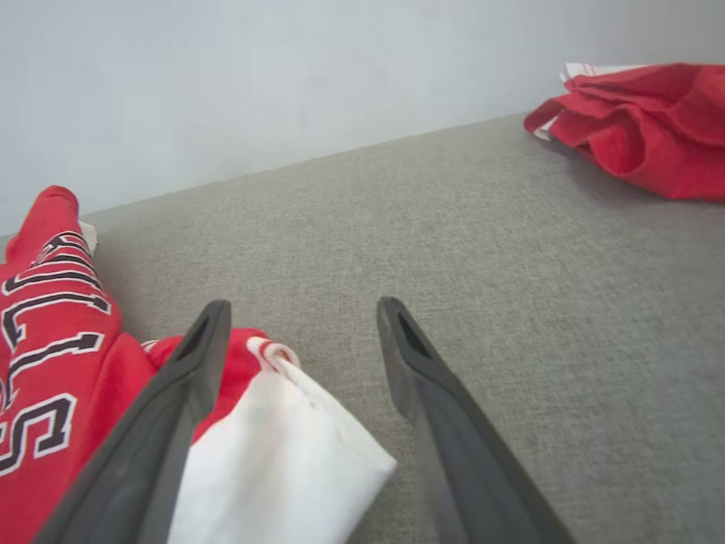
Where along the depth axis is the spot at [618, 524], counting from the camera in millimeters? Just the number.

113

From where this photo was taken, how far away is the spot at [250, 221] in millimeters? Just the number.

268

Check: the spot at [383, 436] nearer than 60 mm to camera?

No

